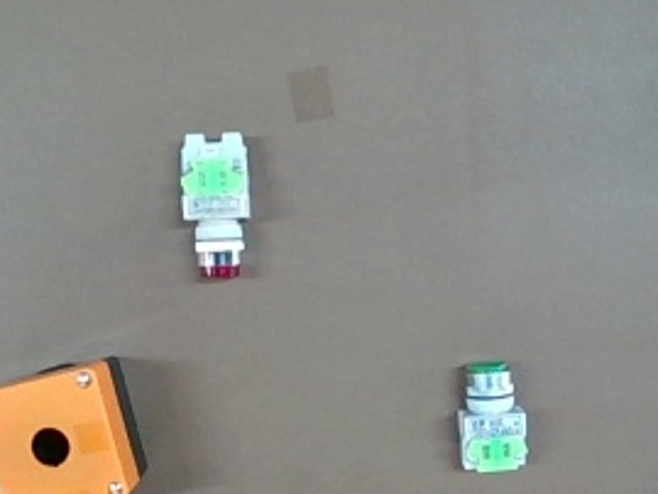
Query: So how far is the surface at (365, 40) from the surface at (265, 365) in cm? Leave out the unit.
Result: 20.1
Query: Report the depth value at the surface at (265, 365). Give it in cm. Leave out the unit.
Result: 57.7
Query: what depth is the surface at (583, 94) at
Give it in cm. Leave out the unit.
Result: 57.9
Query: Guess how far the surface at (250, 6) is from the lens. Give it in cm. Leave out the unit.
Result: 57.7
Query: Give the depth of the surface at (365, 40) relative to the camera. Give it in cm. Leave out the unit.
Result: 57.8
